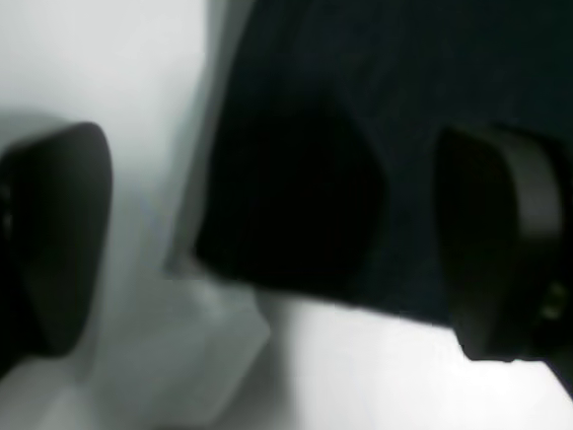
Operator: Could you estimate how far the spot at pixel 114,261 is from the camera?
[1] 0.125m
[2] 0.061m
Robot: [1] 0.125m
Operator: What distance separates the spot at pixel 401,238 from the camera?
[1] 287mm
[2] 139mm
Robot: [2] 139mm
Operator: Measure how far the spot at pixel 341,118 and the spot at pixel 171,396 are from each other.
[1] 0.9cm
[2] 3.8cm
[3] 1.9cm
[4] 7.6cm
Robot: [4] 7.6cm
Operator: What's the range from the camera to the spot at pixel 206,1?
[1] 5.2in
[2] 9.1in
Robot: [1] 5.2in
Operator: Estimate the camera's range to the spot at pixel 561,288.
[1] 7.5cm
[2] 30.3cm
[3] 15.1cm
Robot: [1] 7.5cm
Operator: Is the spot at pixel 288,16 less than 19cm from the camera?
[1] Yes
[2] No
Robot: [1] Yes
